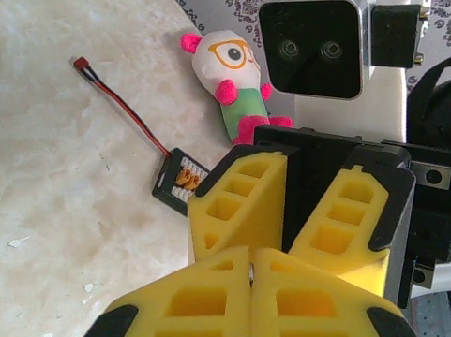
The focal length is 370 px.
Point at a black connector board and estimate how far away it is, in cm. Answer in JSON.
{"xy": [181, 175], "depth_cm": 43.7}
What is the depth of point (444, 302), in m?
0.688
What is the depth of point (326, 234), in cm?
11.3
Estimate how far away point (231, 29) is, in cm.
69.8
